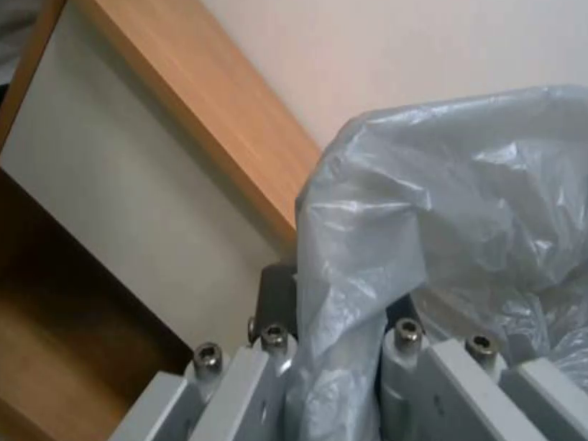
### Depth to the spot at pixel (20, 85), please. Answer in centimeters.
31.2 cm

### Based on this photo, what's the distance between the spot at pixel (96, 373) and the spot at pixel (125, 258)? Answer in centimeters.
25.0 cm

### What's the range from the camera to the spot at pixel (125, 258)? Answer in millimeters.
357 mm

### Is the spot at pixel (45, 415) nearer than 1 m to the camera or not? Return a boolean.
true

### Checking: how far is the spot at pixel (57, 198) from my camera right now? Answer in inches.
13.5 in

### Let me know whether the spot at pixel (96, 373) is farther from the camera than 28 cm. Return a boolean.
true

